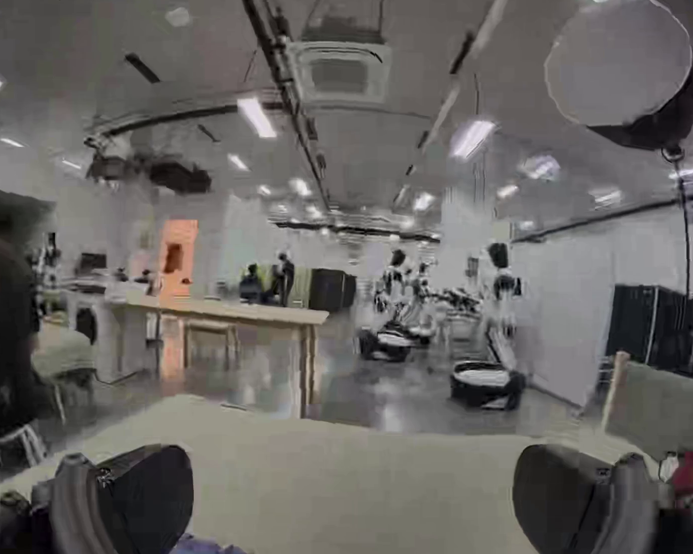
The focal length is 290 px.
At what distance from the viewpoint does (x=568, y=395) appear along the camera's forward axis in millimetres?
2185

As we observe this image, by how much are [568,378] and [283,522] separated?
307.2cm

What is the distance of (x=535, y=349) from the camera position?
2.843 m

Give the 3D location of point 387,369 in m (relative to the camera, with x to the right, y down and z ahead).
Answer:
(0.509, 1.158, 3.410)

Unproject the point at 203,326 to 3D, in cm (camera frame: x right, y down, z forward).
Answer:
(-152.0, 49.6, 275.4)

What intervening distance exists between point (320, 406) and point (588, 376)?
8.458 ft

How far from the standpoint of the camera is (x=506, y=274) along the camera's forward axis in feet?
7.471

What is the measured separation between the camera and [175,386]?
205.3 cm

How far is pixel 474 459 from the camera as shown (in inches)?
29.83

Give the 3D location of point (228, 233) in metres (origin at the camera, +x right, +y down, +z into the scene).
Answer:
(-2.957, -1.148, 6.815)

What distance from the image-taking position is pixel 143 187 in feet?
20.686

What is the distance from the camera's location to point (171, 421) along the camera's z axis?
2.649ft

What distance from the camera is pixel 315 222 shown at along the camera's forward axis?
28.347ft

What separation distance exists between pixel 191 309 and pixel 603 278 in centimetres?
353.6

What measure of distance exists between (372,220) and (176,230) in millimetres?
5671

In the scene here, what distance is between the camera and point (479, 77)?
3.942 metres

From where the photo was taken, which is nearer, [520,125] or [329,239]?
[520,125]

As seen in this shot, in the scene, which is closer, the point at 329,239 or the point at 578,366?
the point at 578,366

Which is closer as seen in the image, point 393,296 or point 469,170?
point 393,296

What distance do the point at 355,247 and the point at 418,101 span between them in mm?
4543

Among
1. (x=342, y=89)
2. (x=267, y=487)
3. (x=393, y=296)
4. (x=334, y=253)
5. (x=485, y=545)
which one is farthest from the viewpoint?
(x=334, y=253)

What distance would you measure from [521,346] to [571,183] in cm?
680.1

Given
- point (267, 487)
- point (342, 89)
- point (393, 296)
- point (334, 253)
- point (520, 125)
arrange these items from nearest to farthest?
point (267, 487)
point (342, 89)
point (393, 296)
point (520, 125)
point (334, 253)
